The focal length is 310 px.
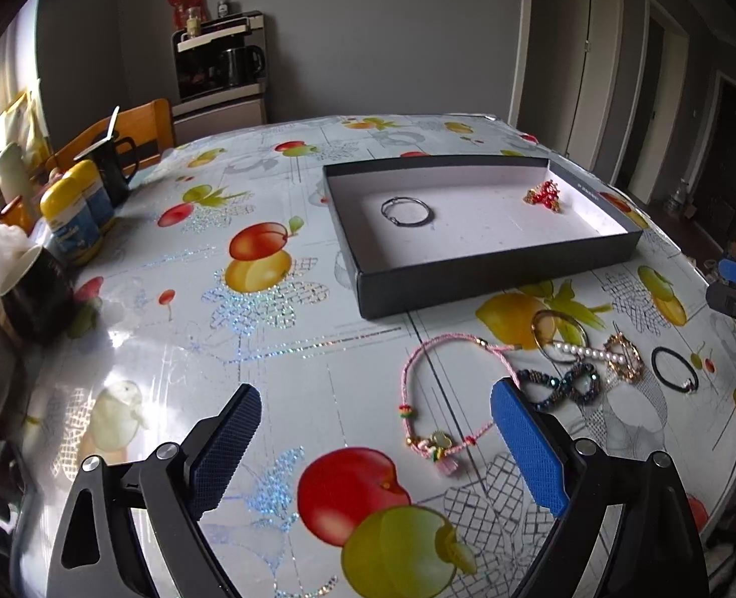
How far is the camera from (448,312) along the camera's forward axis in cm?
20.2

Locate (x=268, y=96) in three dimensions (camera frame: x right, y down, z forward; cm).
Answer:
(-45.1, -90.5, 112.0)

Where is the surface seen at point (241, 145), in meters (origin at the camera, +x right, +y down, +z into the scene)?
(-0.234, -0.281, 0.483)

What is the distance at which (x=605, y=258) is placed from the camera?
224 millimetres

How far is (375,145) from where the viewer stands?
43.8 cm

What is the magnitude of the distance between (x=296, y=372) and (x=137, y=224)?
0.33 m

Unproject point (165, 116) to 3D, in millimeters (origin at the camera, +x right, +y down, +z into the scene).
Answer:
(-470, -421, 504)

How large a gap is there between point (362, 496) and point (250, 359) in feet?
0.35

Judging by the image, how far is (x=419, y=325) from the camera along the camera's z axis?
0.642 ft

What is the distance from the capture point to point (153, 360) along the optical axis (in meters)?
0.18

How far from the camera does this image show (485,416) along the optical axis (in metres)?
0.15

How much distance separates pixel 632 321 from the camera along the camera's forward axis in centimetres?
18.8

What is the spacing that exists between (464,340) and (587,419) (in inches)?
3.77

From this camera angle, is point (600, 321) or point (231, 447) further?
point (600, 321)

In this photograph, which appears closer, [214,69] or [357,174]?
[357,174]

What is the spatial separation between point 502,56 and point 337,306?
1.74 m

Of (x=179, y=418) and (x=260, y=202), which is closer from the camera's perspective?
(x=179, y=418)

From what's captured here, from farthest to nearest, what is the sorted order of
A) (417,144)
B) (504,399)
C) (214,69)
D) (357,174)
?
(214,69)
(417,144)
(357,174)
(504,399)

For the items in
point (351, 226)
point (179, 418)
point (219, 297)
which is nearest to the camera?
point (179, 418)

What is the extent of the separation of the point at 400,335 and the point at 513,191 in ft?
0.83

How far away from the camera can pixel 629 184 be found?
7.267ft

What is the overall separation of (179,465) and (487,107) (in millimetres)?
1827

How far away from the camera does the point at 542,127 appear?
1.77 m
